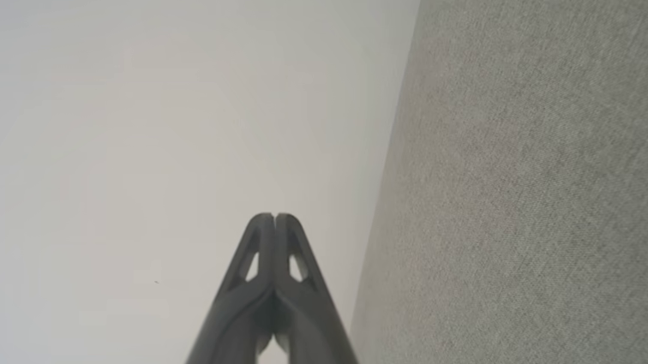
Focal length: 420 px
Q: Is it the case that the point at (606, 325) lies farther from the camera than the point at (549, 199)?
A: No
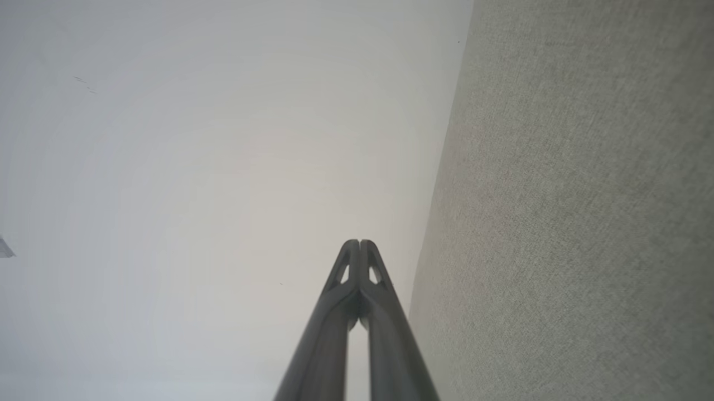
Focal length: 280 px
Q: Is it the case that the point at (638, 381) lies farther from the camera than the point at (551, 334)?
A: No
